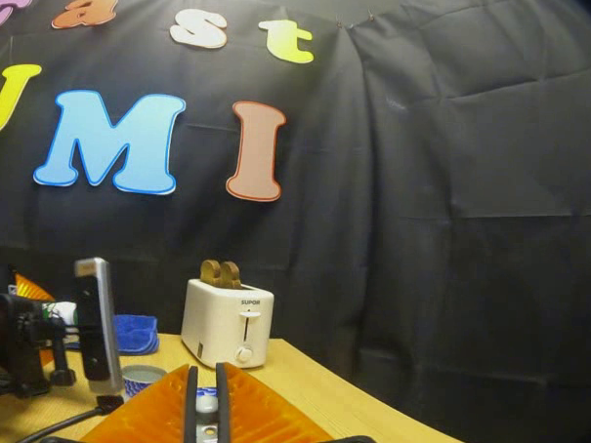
Input: I want to know how far the lid at 205,405 is from the camera.
1: 1.8 inches
2: 3.6 inches
Output: 2
Input: Does the gap between the lens and the spot at pixel 143,200 exceed 10 inches?
1: Yes
2: No
Output: 1
Input: Report the depth value at the spot at pixel 145,172.
1: 16.0 inches
2: 26.4 inches
3: 9.7 inches
Output: 2
Input: please estimate depth for the spot at pixel 337,173
1: 59.9 inches
2: 34.1 inches
Output: 2
Input: What's the depth to the spot at pixel 283,242?
1: 32.1 inches
2: 19.1 inches
Output: 1
Input: Need depth of the spot at pixel 91,124 from the camera.
1: 12.8 inches
2: 6.7 inches
3: 24.5 inches
4: 3.5 inches
Output: 3
